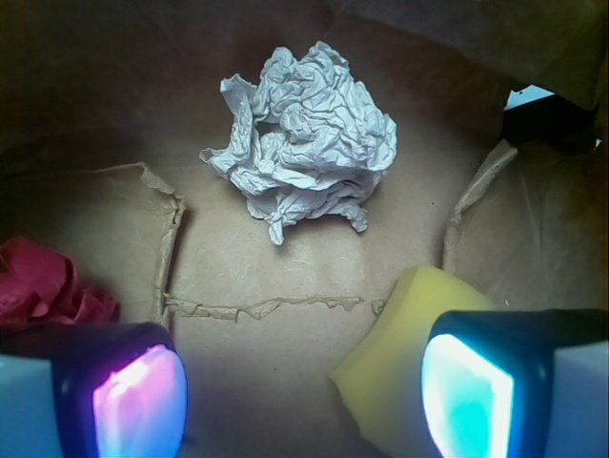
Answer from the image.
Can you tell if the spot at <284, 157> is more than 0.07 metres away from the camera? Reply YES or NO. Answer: YES.
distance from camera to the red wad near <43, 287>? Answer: 0.084 metres.
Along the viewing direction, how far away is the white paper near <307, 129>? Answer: 0.092 metres.
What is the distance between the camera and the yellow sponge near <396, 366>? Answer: 0.089 metres.
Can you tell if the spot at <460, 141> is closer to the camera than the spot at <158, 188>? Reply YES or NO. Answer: NO.
